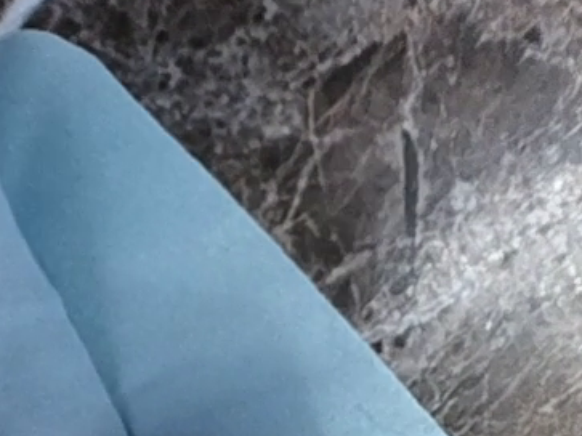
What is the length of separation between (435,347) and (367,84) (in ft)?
0.149

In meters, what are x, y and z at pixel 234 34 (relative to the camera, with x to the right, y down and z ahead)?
(-0.008, -0.028, 0.082)

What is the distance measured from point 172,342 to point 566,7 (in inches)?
3.50

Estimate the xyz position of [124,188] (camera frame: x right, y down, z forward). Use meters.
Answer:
(-0.026, -0.005, 0.085)

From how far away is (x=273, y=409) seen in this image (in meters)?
0.093

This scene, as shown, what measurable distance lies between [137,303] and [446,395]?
0.057m

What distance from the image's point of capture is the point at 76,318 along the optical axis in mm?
89

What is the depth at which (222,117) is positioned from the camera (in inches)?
3.31

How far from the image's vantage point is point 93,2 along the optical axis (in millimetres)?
80

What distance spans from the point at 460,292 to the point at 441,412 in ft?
0.076

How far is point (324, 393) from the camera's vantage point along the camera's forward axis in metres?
0.092

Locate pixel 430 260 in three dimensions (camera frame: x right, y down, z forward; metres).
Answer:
(0.023, 0.007, 0.089)

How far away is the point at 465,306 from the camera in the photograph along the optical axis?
0.091m

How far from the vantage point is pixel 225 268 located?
88 millimetres

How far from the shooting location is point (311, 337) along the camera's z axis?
3.56 inches

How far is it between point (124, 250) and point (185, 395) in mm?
28

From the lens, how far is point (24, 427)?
0.303 ft

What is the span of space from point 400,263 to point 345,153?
2.0cm
